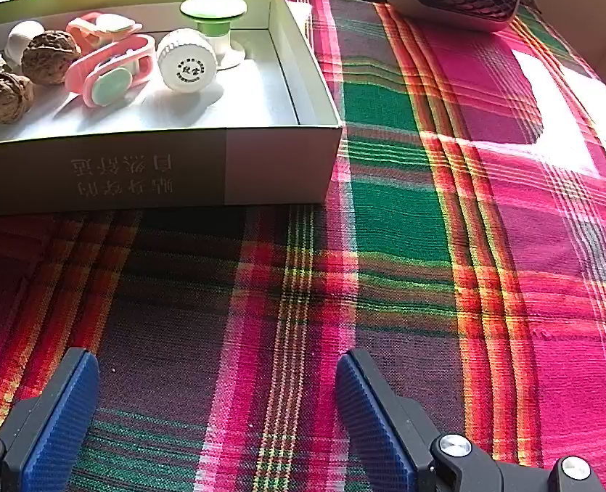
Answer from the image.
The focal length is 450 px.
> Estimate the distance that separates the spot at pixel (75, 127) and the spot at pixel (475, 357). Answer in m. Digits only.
0.186
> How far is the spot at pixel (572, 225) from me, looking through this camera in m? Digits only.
0.189
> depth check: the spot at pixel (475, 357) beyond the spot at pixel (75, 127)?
nope
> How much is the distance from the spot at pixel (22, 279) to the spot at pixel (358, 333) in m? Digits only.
0.113
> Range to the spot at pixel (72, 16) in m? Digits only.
0.211
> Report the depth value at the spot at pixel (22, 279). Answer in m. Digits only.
0.128
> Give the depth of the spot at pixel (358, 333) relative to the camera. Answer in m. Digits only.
0.138
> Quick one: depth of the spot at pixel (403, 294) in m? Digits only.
0.149
